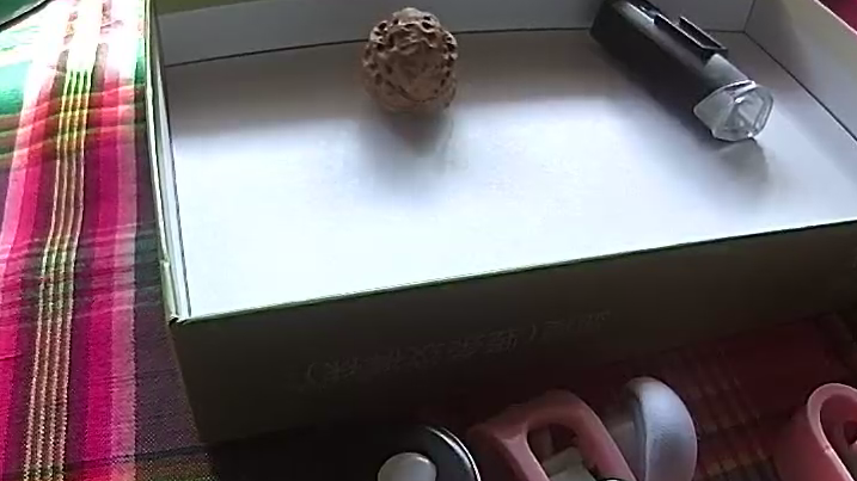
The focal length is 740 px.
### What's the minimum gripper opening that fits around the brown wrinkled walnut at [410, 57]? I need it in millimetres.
The brown wrinkled walnut at [410, 57]: about 27 millimetres.

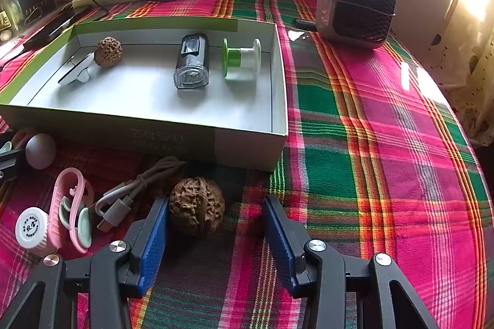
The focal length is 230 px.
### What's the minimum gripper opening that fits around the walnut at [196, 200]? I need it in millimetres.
The walnut at [196, 200]: about 27 millimetres.

